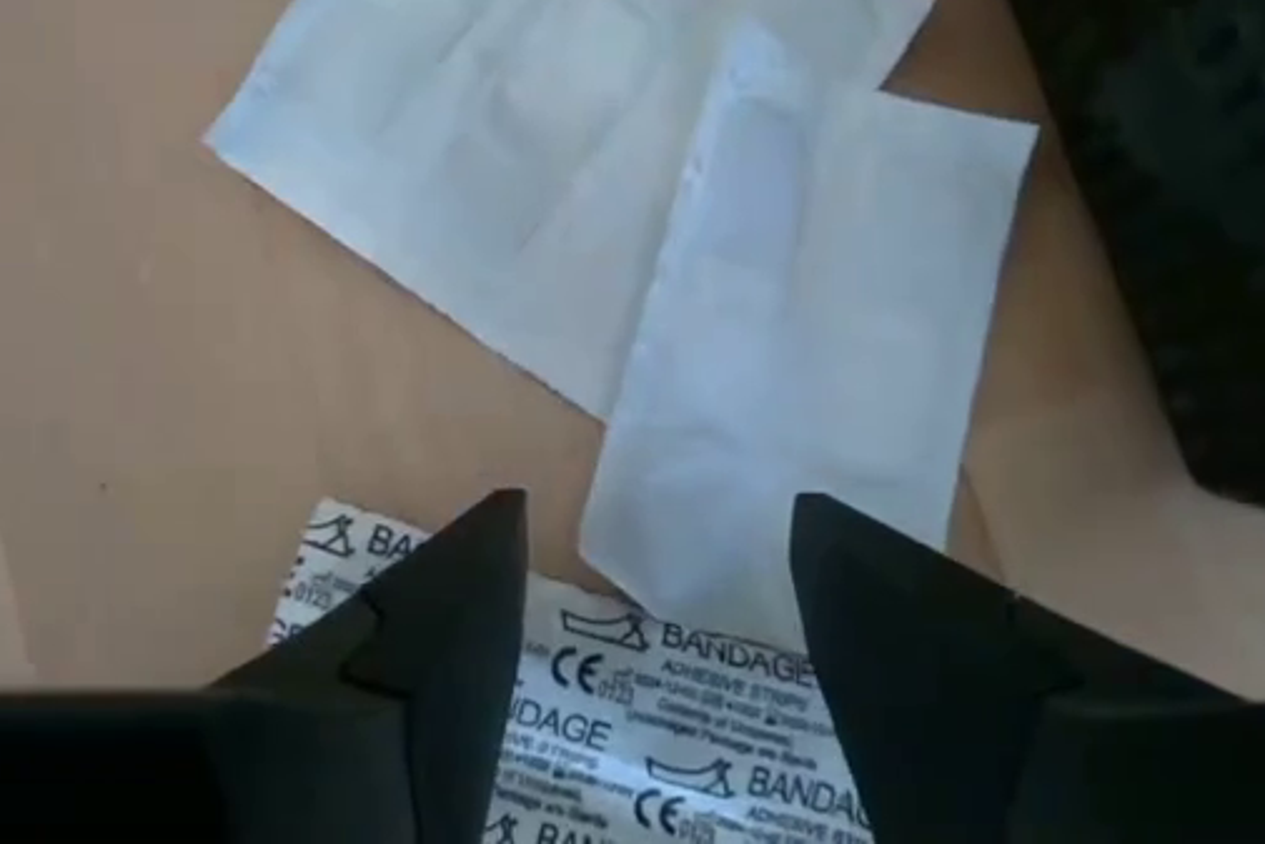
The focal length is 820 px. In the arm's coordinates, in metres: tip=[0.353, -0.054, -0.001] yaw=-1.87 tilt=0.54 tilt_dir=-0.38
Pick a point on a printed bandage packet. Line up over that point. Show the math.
Printed bandage packet: at (622, 669)
Where the gripper would land: (657, 528)
Gap right in the picture ≈ -0.005 m
Gap up in the picture ≈ -0.020 m
Picture right, in the arm's axes = (cos(yaw), sin(yaw)) = (cos(-1.87), sin(-1.87)) = (-0.295, -0.956)
Picture up, in the arm's axes = (-sin(yaw), cos(yaw)) = (0.956, -0.295)
Move = gap right × picture right + gap up × picture up = -0.005 × (-0.295, -0.956) + (-0.020) × (0.956, -0.295) = (-0.018, 0.011) m
Target = tip + move = (0.353, -0.054) + (-0.018, 0.011) = (0.335, -0.043) m
Length of the move = √((-0.018)² + 0.011²) = 0.021 m
Lined up to begin with (within 0.02 m)? 0.021 ≥ 0.02, so no
